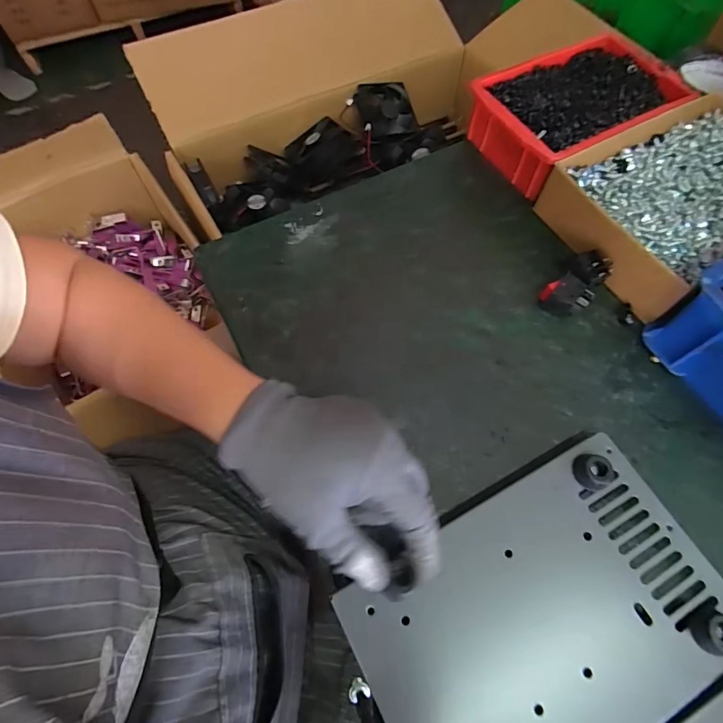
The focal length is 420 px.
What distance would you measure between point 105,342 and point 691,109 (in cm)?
57.0

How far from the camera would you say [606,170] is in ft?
1.323

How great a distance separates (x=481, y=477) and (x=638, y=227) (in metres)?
0.258

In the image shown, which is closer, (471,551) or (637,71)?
(471,551)

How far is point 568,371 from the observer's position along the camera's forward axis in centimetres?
35.4

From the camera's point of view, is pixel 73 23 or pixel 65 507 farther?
pixel 73 23

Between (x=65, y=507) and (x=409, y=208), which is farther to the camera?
(x=409, y=208)

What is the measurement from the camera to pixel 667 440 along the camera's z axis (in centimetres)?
33.2

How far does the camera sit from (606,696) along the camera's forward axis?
248 millimetres

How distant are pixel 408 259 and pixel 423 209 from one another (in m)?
0.064

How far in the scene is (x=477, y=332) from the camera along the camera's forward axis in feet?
1.221

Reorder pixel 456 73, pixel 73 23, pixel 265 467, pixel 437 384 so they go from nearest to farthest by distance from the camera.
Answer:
pixel 265 467 → pixel 437 384 → pixel 456 73 → pixel 73 23

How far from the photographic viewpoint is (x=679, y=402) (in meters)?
0.343

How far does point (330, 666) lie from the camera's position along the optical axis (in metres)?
0.424

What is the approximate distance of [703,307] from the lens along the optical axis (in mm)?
309

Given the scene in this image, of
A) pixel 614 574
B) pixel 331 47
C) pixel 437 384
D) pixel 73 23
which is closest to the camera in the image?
pixel 614 574

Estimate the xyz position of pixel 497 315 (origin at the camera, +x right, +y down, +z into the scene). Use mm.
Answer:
(122, -41, 379)

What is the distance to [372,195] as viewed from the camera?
0.446m

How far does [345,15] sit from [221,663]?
33.55 inches

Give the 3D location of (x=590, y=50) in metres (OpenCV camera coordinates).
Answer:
(0.249, -0.337, 0.459)

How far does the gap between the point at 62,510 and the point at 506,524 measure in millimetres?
258

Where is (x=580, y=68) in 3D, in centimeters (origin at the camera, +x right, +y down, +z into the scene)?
(23.3, -31.1, 45.0)

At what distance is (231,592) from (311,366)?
0.182m
